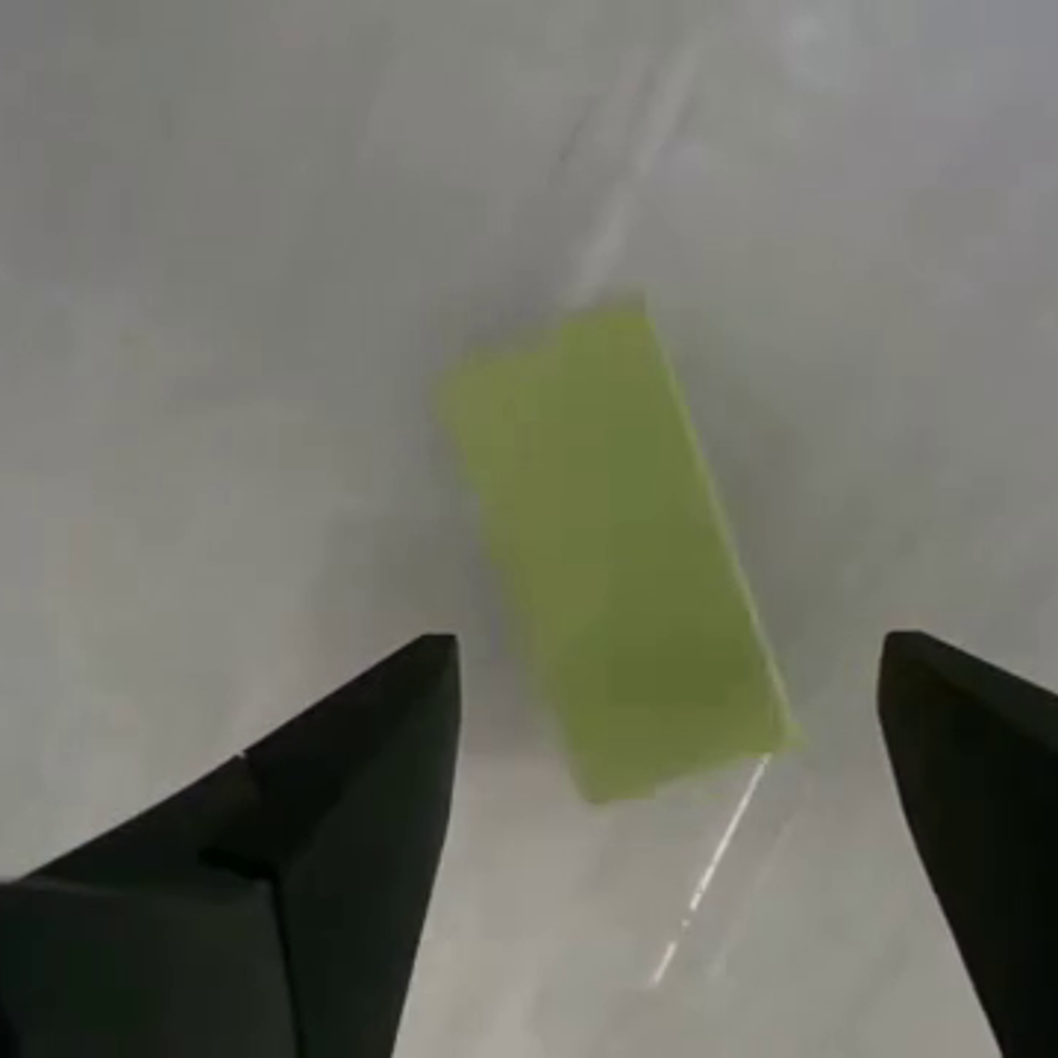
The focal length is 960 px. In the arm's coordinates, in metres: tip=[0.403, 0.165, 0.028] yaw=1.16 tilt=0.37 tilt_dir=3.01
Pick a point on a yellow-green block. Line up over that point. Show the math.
Yellow-green block: at (615, 551)
Going straight down, the gripper lands at: (694, 666)
Error right in the image: about -0.010 m
Error up in the image: about 0.015 m
Image right, in the arm's axes = (cos(yaw), sin(yaw)) = (cos(1.16), sin(1.16)) = (0.399, 0.917)
Image up, in the arm's axes = (-sin(yaw), cos(yaw)) = (-0.917, 0.399)
Move = error right * image right + error up * image up = -0.010 * (0.399, 0.917) + 0.015 * (-0.917, 0.399) = (-0.018, -0.003) m
Goal = tip + move = (0.403, 0.165) + (-0.018, -0.003) = (0.385, 0.162) m
Length of the move = sqrt((-0.018)^2 + (-0.003)^2) = 0.018 m
Lined up before the move (within 0.02 m)? 0.018 < 0.02, so yes
